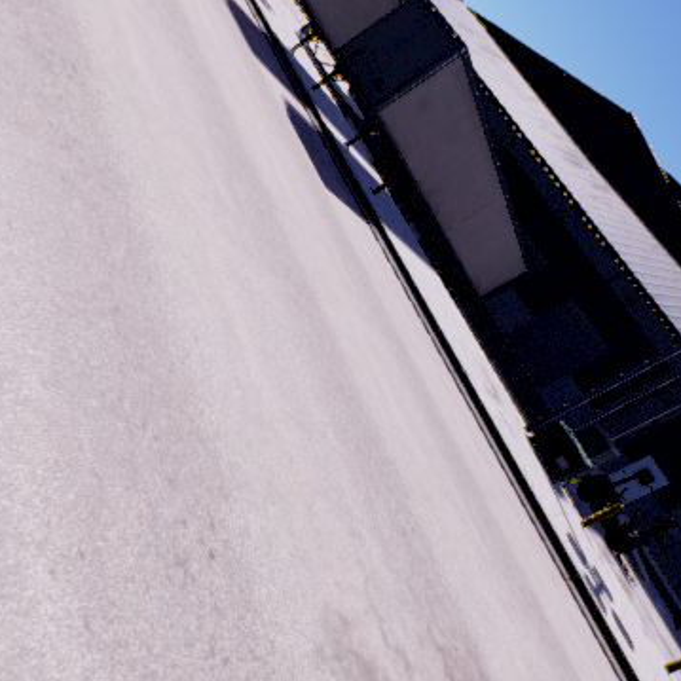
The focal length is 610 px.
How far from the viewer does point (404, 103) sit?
52.9 feet

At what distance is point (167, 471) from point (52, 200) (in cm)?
233

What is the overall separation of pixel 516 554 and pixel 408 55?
12.4m

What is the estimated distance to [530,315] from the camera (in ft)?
93.7

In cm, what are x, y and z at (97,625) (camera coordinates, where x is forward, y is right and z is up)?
(305, -121, -141)

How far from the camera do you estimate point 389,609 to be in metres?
5.73

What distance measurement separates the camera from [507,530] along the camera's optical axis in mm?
11114

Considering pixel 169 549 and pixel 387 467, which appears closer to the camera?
pixel 169 549

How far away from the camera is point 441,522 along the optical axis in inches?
326

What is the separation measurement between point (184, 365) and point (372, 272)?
909cm

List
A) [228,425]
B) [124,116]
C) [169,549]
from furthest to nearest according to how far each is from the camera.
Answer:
[124,116] → [228,425] → [169,549]

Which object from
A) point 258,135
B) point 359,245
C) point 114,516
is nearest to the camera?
point 114,516

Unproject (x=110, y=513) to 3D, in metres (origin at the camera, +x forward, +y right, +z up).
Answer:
(3.50, -1.33, -0.99)

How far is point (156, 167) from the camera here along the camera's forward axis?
6676 mm

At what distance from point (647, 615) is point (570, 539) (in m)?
7.87

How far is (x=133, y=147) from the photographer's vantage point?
646 centimetres

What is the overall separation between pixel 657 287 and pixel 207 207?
63.7 ft

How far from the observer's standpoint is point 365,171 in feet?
68.0

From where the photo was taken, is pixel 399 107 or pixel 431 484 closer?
pixel 431 484

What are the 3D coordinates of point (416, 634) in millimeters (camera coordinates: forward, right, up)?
(5920, 712, -2783)

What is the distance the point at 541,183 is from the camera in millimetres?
29668

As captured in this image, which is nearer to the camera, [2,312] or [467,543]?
[2,312]

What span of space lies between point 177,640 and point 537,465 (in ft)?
48.2
